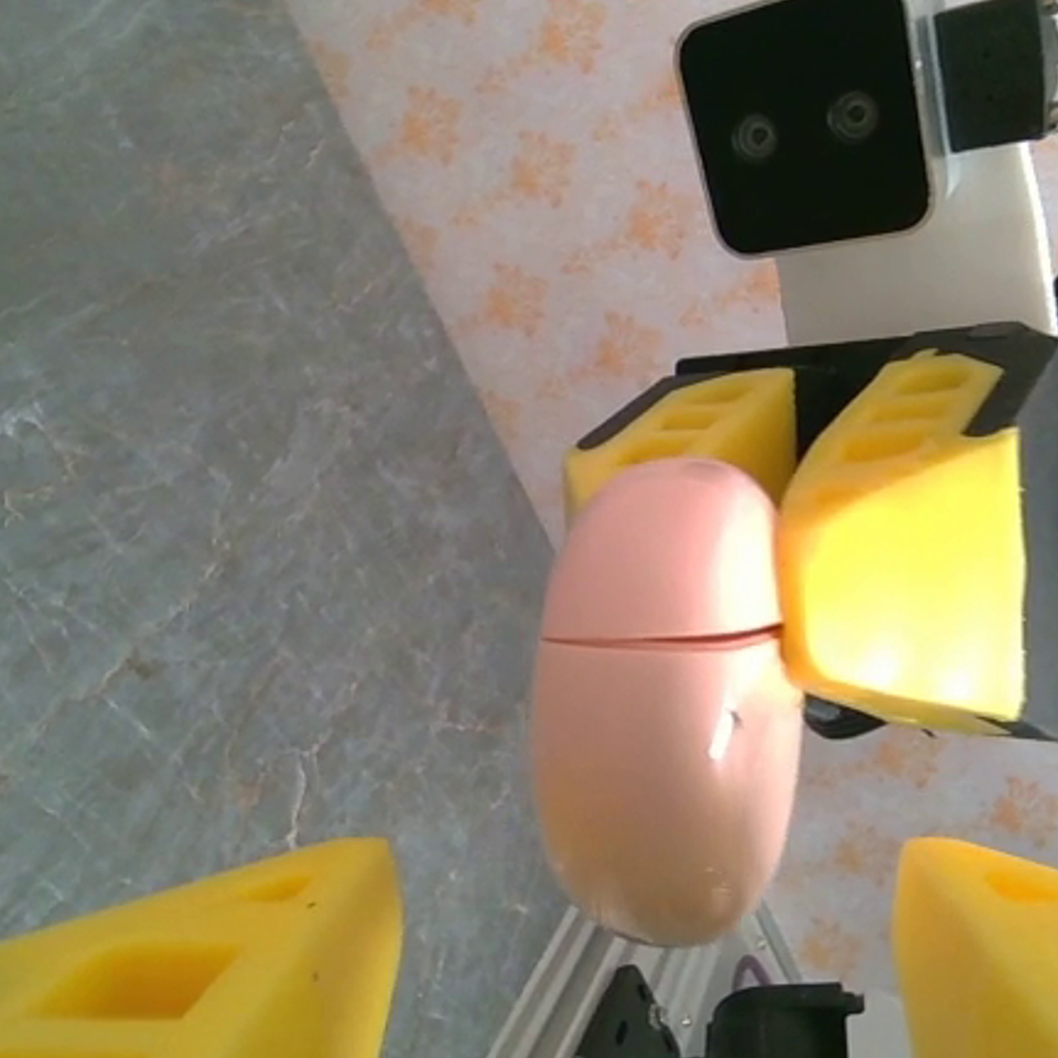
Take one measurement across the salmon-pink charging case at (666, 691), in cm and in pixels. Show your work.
Actual span ≈ 4.6 cm
Endpoints: (666, 460), (666, 943)
Apparent span = 943 - 460 = 483 px
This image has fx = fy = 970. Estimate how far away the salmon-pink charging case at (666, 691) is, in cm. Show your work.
Depth = focal length · actual span / apparent span = 970 · 4.6 / 483 = 9.2 cm
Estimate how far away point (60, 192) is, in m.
0.411
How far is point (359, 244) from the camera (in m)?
0.618
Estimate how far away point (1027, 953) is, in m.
0.070
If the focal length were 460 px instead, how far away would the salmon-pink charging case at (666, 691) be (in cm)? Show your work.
Depth = focal length · actual span / apparent span = 460 · 4.6 / 483 = 4.4 cm
